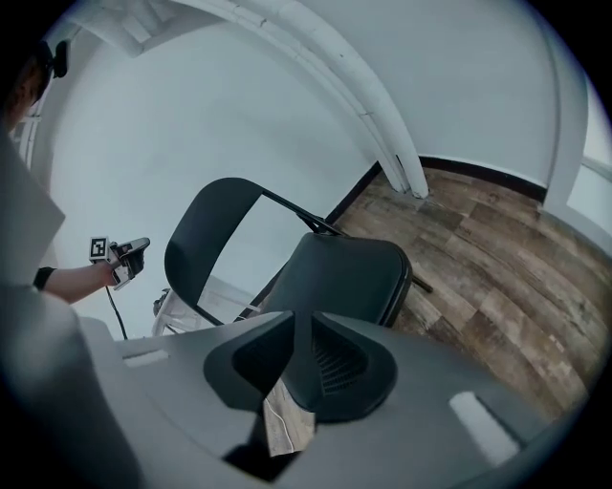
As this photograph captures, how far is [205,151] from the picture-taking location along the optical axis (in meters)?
0.683

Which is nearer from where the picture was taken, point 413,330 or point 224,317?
point 413,330

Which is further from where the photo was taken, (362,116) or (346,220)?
(346,220)

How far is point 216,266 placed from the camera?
41.59 inches

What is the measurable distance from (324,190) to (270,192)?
66.6 cm

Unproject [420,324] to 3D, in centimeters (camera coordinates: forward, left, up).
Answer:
(41.7, -44.9, -31.6)

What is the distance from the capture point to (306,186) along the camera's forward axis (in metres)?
0.961

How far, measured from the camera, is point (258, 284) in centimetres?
124.8

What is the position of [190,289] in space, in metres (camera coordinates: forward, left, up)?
(0.377, 0.353, -0.153)

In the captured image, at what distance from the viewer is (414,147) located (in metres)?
0.477

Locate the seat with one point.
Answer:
(339, 277)

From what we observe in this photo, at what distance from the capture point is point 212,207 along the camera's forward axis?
415 mm

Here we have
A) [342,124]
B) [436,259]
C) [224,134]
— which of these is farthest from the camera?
[342,124]

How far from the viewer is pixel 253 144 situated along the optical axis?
2.456ft

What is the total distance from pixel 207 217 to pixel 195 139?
0.655m

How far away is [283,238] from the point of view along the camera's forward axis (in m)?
1.101

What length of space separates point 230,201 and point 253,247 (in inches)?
27.03

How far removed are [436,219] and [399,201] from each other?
0.855 feet
